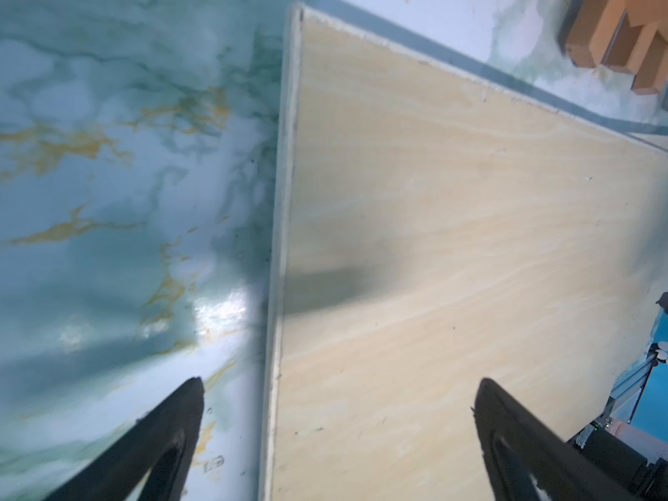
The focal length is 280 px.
**How far the fingers are from the plywood board at (483, 228)?**
Approx. 10.8 centimetres

